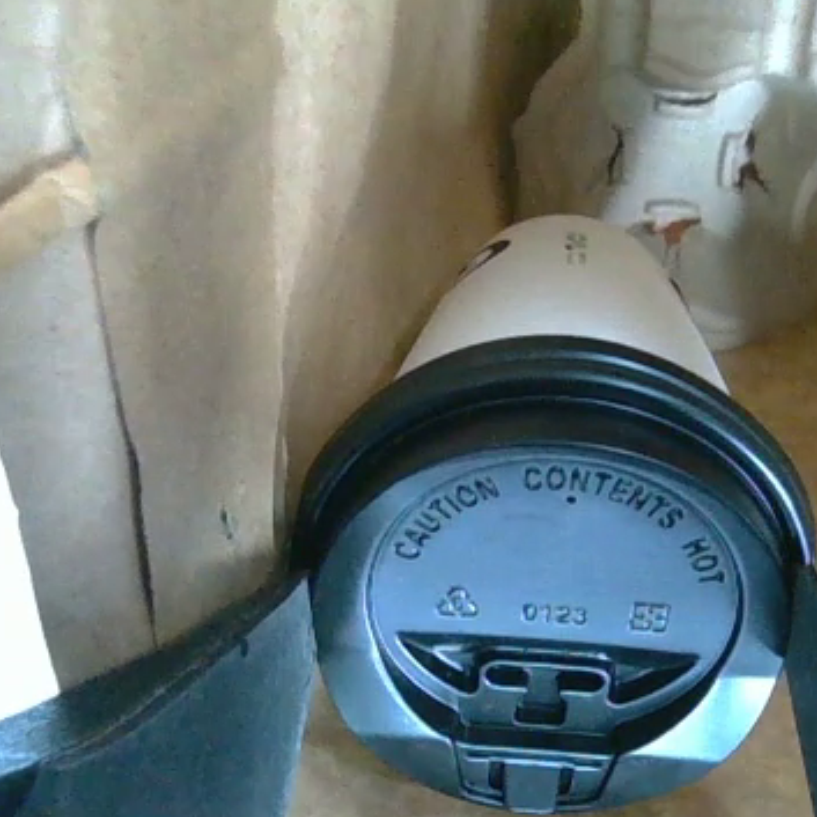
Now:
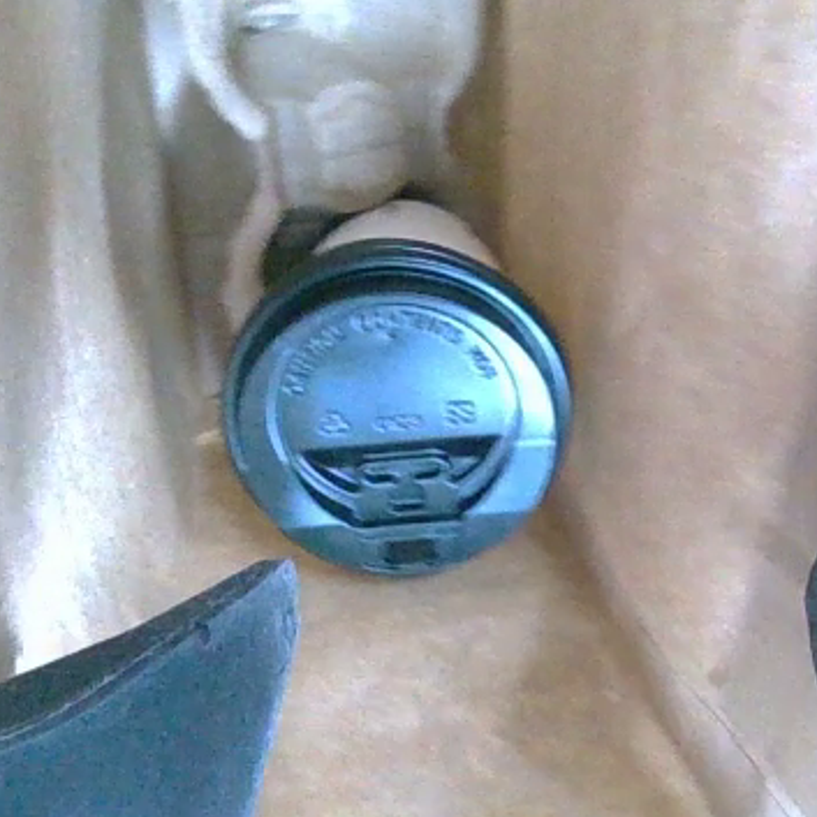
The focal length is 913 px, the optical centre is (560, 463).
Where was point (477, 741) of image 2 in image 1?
hidden
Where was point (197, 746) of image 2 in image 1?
on the gripper
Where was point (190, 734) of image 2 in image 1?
on the gripper
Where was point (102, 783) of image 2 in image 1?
on the gripper
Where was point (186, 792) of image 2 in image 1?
on the gripper
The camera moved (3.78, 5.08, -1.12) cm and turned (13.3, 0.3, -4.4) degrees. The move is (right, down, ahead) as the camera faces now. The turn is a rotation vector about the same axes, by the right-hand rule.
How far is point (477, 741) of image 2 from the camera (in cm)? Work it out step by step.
In image 1: hidden, so can't triangulate
Depth by eye ≈ 20.9 cm
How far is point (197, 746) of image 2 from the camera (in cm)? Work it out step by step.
In image 1: it moves with the camera, so can't triangulate
Depth by eye ≈ 10.8 cm
